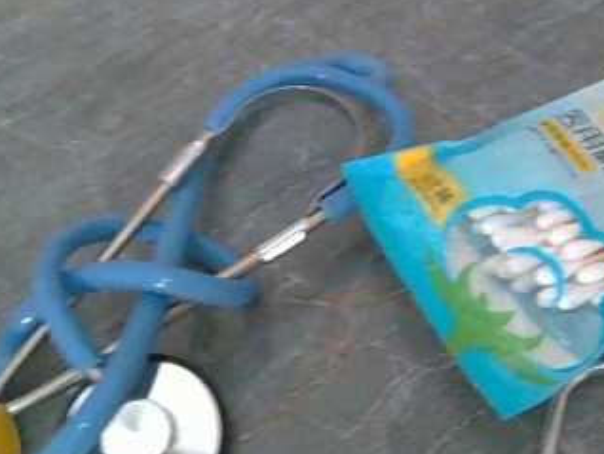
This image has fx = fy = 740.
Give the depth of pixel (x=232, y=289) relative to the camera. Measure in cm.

approx. 22.2 cm

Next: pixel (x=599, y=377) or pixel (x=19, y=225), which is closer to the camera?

pixel (x=599, y=377)

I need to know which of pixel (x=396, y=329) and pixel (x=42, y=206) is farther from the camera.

pixel (x=42, y=206)

